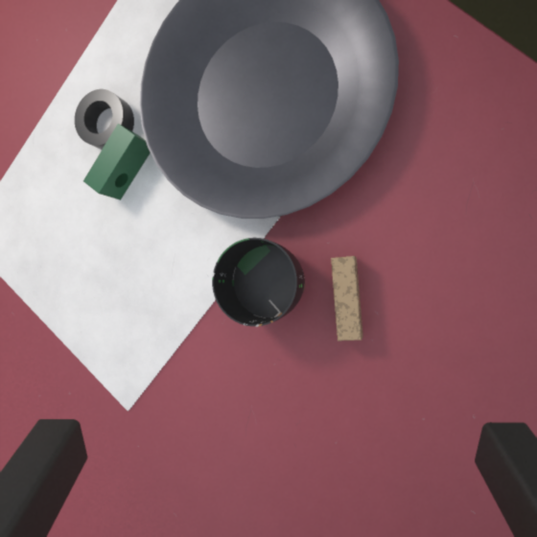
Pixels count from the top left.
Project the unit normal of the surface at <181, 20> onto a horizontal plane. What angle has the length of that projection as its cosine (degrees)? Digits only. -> 63
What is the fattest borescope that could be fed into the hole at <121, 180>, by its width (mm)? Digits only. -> 16
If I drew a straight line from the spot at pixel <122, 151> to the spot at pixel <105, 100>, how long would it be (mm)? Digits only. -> 64
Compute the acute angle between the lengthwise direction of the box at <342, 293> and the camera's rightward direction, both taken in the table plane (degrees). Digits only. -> 86
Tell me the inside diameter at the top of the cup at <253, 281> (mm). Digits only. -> 66
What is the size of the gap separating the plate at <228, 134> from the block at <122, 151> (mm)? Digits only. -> 5
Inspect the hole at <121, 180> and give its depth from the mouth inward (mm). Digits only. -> 7
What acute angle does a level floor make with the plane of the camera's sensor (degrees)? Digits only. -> 15
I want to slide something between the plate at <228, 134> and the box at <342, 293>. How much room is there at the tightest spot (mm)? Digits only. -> 45
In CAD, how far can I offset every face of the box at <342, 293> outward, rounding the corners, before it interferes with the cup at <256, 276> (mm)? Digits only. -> 24
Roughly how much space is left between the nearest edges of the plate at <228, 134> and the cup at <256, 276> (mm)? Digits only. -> 19
